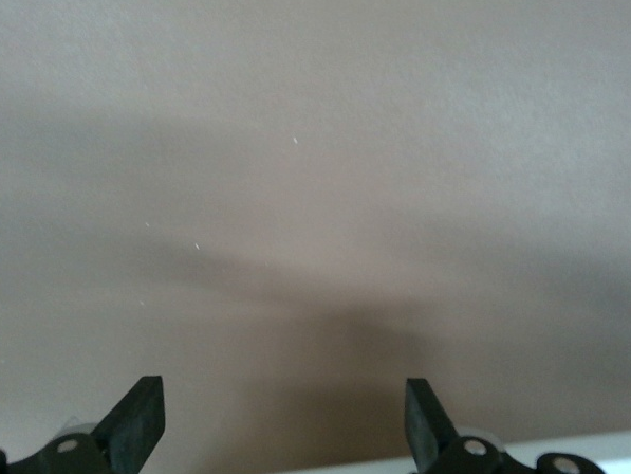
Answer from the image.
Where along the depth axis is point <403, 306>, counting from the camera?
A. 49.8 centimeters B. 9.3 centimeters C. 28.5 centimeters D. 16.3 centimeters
C
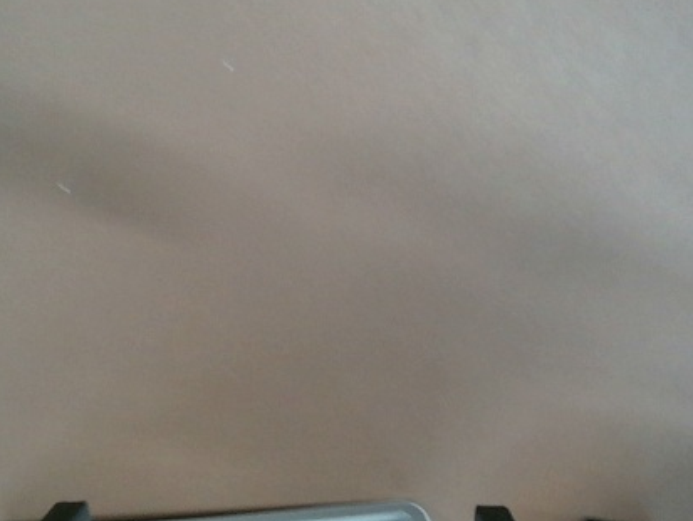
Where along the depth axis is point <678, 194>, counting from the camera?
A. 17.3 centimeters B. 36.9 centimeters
B
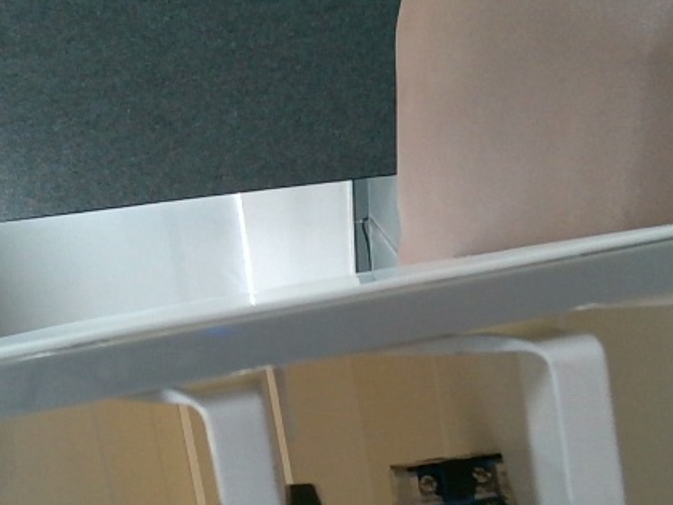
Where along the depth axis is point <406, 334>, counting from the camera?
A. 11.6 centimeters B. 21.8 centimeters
A
